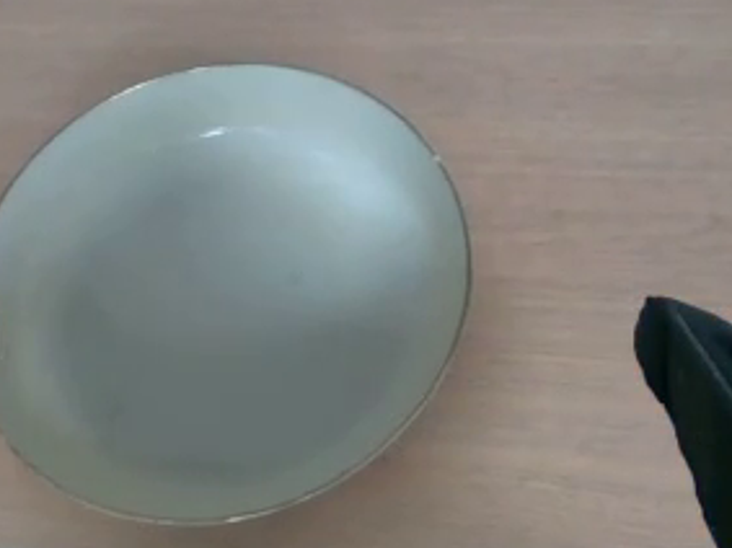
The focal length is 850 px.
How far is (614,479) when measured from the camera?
0.239m

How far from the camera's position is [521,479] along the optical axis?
0.240 m

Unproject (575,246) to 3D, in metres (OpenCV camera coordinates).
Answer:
(0.065, -0.008, 0.279)

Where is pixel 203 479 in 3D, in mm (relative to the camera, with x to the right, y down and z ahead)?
(-46, 59, 235)

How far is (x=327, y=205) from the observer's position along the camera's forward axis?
0.950ft

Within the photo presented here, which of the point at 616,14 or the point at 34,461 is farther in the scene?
the point at 616,14

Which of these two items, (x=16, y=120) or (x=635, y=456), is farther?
(x=16, y=120)

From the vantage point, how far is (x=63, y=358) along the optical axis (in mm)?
265

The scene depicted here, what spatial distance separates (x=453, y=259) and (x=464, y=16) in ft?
0.383

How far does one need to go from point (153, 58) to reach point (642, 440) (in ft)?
0.741

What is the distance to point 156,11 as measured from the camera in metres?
0.347

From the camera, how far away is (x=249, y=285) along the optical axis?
27.7cm

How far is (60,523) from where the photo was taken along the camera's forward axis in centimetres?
23.9

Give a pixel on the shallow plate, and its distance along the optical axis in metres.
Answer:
[218,290], 0.276 metres

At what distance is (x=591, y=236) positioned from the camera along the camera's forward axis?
281 mm

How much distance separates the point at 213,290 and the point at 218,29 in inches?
4.72

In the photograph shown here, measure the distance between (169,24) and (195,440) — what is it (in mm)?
181

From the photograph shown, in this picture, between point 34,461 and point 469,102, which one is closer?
point 34,461
